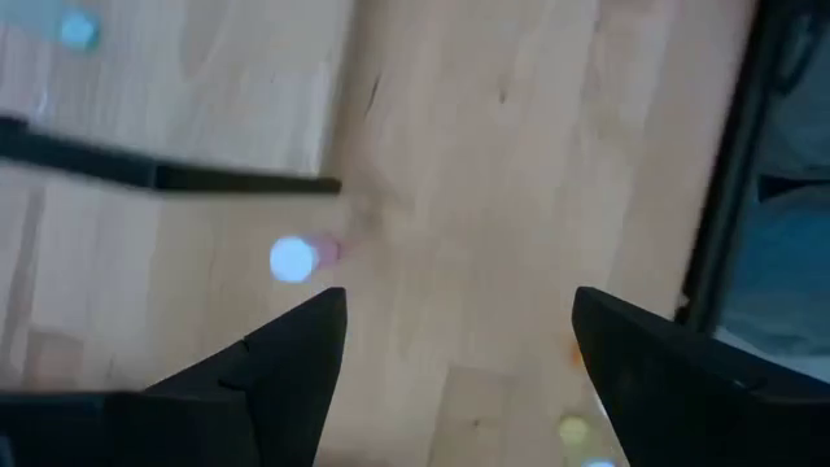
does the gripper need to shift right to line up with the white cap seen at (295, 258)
No
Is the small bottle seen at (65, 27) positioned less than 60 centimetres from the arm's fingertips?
Yes
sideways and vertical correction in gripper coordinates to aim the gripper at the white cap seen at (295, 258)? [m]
left by 0.082, down by 0.039
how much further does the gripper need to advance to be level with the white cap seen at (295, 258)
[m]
0.127
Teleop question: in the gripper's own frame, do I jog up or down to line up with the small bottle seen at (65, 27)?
up
